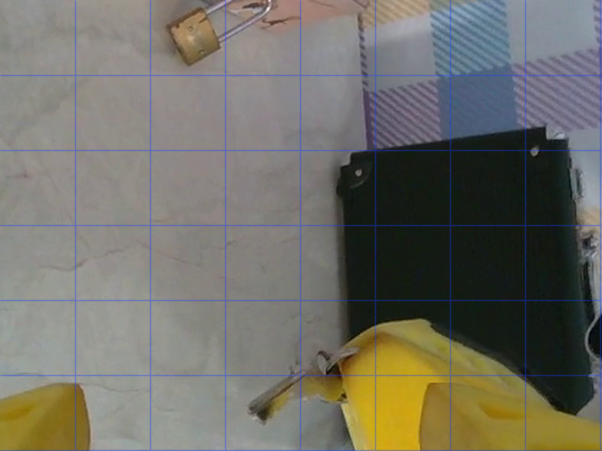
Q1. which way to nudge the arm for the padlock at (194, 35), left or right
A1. left

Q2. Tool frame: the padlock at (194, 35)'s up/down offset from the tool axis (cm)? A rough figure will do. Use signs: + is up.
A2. +1

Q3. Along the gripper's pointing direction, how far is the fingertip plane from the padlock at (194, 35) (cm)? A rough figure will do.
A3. 30

